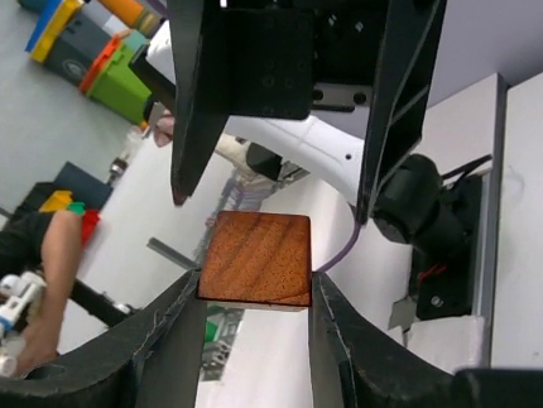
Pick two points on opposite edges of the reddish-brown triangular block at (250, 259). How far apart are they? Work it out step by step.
Physical size: about 2.9 cm
Opposite edges: (207, 257), (310, 263)
Size in the image = sqrt((310 - 207)^2 + (263 - 257)^2) = 103 px
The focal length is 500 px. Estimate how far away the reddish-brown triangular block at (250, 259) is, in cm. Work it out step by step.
Depth = focal length * physical size / size in the image = 500 * 2.9 / 103 = 14.1 cm
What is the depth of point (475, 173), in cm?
64.2
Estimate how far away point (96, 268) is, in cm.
234.4
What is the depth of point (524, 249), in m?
0.53
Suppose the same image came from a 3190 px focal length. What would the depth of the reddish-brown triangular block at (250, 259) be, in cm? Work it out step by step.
Depth = focal length * physical size / size in the image = 3190 * 2.9 / 103 = 89.8 cm
